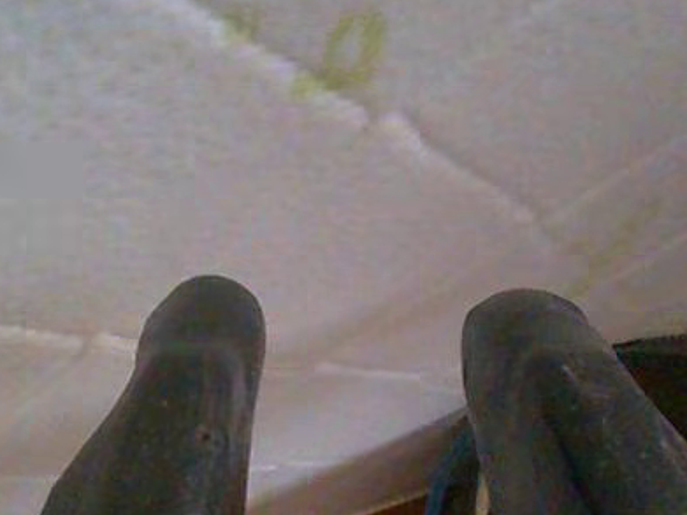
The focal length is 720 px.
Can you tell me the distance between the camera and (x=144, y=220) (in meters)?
0.169

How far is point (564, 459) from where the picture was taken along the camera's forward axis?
67mm

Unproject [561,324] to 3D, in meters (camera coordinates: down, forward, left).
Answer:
(0.008, 0.086, -0.026)

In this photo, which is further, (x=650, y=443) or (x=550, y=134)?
(x=550, y=134)

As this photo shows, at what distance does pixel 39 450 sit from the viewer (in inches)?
10.07

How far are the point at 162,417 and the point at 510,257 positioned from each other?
20.6cm

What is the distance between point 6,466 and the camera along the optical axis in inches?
10.14

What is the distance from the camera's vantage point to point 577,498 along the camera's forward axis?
6.5 centimetres

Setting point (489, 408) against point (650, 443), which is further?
point (489, 408)

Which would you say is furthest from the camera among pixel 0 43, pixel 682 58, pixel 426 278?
pixel 426 278

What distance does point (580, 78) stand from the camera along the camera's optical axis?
184 mm

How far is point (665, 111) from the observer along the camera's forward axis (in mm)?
211

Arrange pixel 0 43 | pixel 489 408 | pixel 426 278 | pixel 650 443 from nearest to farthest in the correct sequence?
pixel 650 443 → pixel 489 408 → pixel 0 43 → pixel 426 278

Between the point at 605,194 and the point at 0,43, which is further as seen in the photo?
the point at 605,194

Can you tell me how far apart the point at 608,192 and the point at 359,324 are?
0.097 metres

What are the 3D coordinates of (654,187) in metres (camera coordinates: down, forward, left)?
(-0.024, 0.252, -0.108)

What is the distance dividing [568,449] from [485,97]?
0.410ft

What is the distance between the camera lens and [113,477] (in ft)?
0.200

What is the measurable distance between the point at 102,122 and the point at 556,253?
185 millimetres

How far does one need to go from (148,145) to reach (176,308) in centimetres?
6.5

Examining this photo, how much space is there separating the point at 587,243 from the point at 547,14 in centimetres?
13.0

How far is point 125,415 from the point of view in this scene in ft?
0.223

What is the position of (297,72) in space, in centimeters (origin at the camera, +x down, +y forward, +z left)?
(-3.9, 15.0, 1.0)
